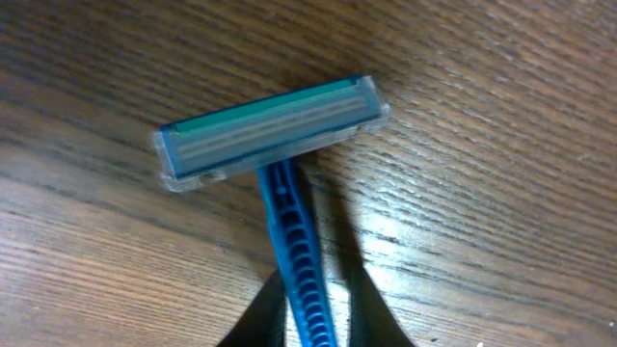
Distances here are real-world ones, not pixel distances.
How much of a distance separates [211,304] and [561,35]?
11.5 centimetres

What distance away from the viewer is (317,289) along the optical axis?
8.9 cm

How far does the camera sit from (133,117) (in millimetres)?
72

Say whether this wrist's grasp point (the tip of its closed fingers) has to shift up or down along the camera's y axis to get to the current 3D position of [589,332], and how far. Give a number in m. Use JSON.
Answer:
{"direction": "down", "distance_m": 0.022}

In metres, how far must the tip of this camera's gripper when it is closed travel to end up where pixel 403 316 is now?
0.037

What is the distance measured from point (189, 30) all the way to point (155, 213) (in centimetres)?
4.7

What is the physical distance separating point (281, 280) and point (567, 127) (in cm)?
8.3

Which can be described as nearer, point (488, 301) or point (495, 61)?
point (495, 61)

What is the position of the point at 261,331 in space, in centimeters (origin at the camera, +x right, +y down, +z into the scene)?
(-0.9, 3.1, 6.1)

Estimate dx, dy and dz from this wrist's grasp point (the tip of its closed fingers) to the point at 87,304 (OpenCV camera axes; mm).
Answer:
(-68, 6, 2)

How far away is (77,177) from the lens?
0.255 ft

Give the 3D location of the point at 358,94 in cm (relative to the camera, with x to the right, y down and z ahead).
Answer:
(1.2, -1.7, 6.9)

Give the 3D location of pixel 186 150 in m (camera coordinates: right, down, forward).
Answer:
(-0.025, -0.005, 0.065)

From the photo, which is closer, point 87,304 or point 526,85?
point 526,85

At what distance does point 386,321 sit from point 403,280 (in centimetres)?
3.7

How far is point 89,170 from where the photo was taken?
77 millimetres

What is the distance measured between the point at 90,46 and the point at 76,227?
0.049 metres

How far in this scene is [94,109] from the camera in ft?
0.231

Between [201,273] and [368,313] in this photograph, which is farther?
[201,273]

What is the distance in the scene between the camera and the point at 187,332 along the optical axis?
10.4cm

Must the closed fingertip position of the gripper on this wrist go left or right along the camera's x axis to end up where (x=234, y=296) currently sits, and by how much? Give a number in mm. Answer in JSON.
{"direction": "left", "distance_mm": 22}

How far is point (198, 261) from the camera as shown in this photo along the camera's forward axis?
0.298 ft

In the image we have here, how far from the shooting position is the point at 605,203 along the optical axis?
87mm

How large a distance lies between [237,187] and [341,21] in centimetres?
4.6

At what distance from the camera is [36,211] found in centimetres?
8.2
